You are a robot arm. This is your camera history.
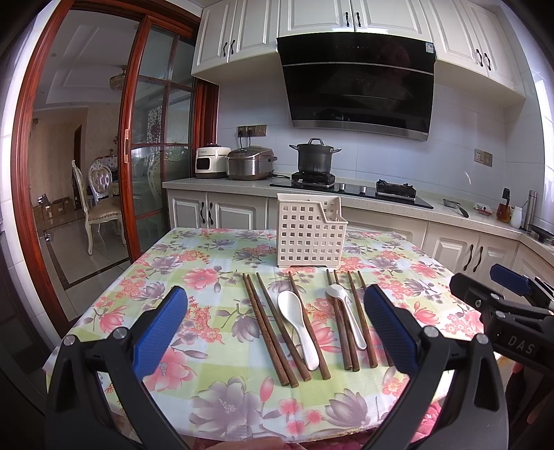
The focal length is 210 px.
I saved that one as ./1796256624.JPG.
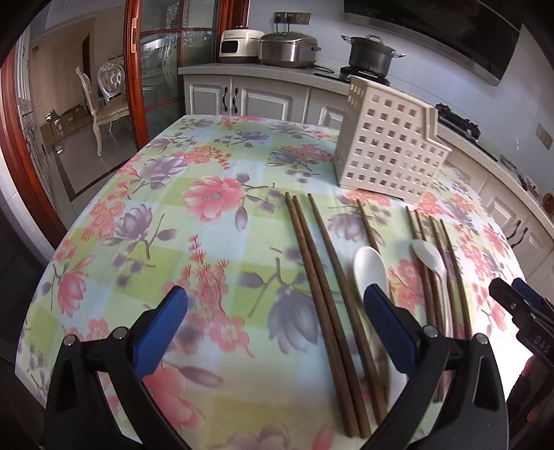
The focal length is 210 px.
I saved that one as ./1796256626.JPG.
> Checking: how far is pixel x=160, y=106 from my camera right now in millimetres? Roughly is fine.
1045 mm
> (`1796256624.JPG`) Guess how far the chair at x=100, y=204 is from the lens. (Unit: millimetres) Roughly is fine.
2185 mm
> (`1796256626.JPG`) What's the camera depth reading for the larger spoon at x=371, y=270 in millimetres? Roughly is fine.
175 mm
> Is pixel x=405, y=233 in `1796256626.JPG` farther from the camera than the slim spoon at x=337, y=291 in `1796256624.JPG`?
nope
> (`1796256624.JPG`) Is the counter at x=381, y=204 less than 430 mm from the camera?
nope
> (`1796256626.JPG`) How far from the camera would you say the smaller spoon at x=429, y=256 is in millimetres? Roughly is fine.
184 mm
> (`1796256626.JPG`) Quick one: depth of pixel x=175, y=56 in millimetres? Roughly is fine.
914 mm
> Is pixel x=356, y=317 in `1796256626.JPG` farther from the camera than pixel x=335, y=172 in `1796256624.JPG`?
nope
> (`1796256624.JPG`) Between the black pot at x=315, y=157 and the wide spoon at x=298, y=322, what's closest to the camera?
the wide spoon
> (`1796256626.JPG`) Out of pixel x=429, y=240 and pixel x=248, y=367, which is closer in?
pixel x=248, y=367
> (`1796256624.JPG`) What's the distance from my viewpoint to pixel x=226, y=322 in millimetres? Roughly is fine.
291 mm
